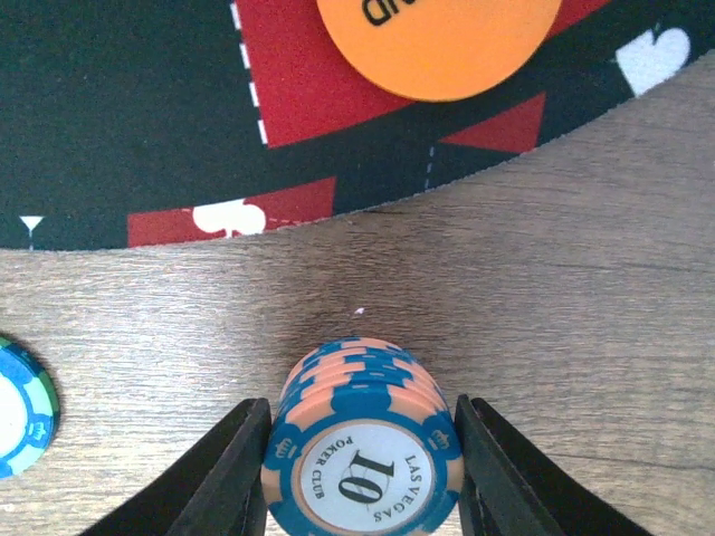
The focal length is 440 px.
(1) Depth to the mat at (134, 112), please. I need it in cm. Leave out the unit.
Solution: 9.0
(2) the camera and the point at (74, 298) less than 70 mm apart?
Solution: no
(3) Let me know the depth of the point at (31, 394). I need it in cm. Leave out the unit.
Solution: 10.4
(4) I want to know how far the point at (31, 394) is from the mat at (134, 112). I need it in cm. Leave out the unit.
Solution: 7.2
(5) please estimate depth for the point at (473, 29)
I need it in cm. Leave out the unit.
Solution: 8.5
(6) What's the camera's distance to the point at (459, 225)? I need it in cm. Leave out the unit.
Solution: 10.1
